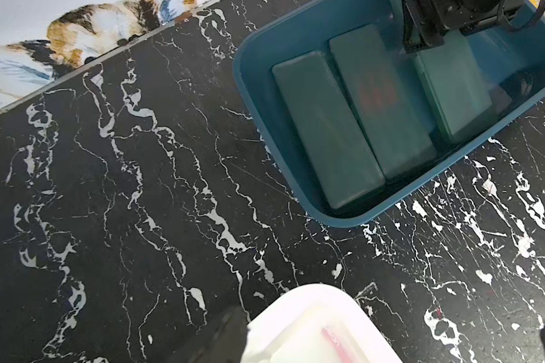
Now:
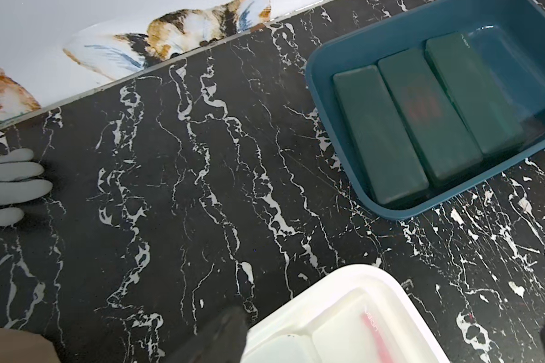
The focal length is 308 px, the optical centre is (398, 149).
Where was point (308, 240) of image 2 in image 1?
[261, 255]
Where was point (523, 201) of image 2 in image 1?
[487, 183]
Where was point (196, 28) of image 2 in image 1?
[109, 25]
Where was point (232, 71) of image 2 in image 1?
[157, 72]
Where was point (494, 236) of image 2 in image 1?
[459, 225]
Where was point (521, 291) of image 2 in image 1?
[489, 278]
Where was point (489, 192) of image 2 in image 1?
[451, 178]
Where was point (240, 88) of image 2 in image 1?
[169, 92]
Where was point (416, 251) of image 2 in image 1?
[378, 252]
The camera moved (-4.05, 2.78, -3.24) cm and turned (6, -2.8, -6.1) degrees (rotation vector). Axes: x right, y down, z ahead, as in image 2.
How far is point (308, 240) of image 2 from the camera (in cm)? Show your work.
Match in image 1: (261, 255)
Lens distortion: small, but non-square pixels can throw off triangulation
Estimated depth ~ 37.1 cm
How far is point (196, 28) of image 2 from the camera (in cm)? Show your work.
Match in image 1: (109, 25)
Lens distortion: small, but non-square pixels can throw off triangulation
Estimated depth ~ 50.7 cm
